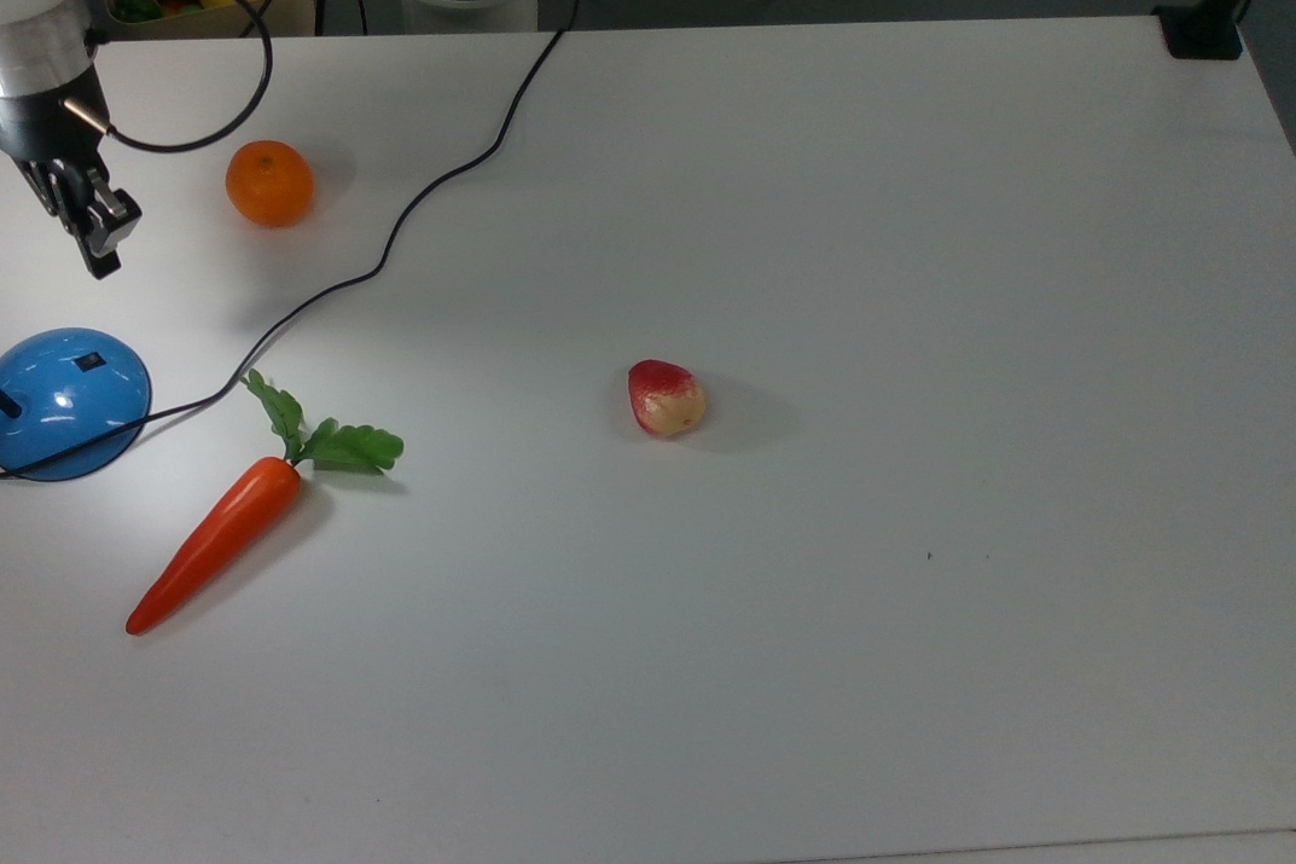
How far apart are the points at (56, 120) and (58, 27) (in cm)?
6.3
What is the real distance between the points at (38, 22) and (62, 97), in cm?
6.9
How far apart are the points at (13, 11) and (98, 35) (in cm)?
6.2
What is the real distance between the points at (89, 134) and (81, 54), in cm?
5.8
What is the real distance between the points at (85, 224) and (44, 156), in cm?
7.8
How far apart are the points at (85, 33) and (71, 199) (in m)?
0.127
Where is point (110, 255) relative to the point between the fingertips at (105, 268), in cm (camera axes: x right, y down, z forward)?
1.2, -0.7, -2.1
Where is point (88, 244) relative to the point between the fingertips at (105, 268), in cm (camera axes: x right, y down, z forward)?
0.5, -1.1, -4.3
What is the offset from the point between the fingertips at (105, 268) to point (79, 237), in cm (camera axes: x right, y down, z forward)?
-0.2, -1.6, -4.2
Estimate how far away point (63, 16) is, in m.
0.632
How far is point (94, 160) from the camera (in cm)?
71.2
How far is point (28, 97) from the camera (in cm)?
66.9
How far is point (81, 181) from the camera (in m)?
0.713
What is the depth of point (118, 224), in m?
0.728
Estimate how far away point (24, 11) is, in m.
0.612
